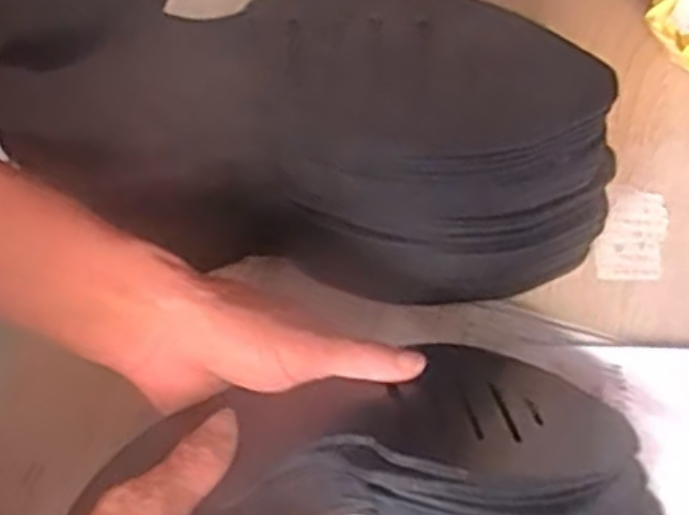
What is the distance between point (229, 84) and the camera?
41.9cm

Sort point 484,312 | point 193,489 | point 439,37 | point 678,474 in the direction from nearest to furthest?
point 193,489
point 439,37
point 678,474
point 484,312

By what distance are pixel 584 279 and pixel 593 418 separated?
12.4cm

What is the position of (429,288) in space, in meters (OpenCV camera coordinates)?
(0.051, 0.019, 0.548)

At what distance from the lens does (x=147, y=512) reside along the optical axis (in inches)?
14.47

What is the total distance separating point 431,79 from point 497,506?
0.191 m

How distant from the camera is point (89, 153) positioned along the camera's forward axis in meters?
0.465

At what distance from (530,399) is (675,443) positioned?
0.390ft

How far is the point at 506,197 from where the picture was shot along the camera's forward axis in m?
0.434

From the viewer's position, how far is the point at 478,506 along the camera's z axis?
0.395 meters

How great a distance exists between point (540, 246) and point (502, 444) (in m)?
0.137

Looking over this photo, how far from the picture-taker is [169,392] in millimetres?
438

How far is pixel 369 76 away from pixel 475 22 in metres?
0.059

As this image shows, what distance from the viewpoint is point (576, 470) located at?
42.9 centimetres

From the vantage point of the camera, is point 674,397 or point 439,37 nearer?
point 439,37

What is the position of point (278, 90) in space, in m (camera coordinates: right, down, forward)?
(-0.029, -0.075, 0.413)

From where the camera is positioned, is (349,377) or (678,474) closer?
(349,377)

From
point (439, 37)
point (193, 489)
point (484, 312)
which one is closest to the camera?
point (193, 489)

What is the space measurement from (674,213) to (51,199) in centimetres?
38.7

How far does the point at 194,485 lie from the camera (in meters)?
0.386

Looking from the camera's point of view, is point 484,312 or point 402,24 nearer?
point 402,24

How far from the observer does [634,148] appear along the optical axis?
2.015 ft

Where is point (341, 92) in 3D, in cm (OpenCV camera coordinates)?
(-0.1, -7.3, 40.9)
